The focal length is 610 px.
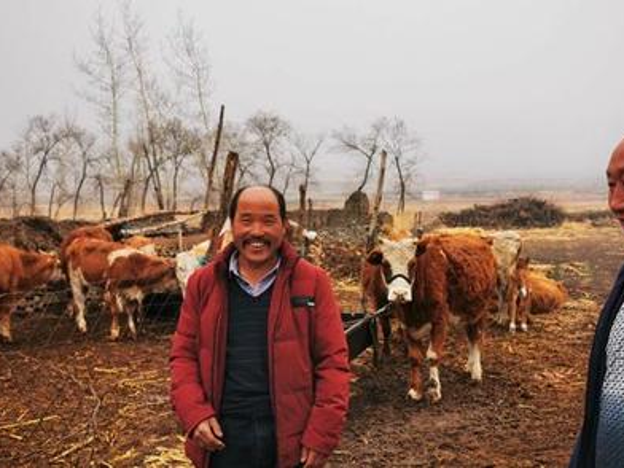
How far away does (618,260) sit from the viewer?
21642 mm

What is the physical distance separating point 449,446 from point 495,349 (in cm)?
403

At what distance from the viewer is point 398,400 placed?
23.3 feet

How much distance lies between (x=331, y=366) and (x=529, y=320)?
31.0 feet

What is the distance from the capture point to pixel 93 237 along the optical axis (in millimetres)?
12923

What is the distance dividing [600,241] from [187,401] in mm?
31618

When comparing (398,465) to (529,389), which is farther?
(529,389)

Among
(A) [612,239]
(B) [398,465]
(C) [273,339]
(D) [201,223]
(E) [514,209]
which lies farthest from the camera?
(E) [514,209]

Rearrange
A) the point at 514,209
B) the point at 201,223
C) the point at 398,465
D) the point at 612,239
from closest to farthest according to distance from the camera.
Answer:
the point at 398,465 → the point at 201,223 → the point at 612,239 → the point at 514,209

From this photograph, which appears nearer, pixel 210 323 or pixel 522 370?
pixel 210 323

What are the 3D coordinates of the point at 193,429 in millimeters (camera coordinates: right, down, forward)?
(-533, 881, 2798)

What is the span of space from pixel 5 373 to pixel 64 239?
5.63 meters

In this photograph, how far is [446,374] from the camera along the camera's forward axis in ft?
26.7

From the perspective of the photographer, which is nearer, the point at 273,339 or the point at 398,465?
the point at 273,339

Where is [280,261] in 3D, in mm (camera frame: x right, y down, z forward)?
(-150, 137, 3018)

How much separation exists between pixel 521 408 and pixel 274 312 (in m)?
5.02

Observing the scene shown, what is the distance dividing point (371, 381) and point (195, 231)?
40.6 feet

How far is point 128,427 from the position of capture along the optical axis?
6.43m

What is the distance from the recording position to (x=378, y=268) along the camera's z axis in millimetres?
7556

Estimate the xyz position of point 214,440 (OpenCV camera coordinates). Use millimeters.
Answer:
(-437, 925, 2776)

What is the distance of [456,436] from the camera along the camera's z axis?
19.8 ft

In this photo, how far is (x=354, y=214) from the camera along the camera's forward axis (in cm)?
2858

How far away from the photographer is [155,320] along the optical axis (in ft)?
40.0
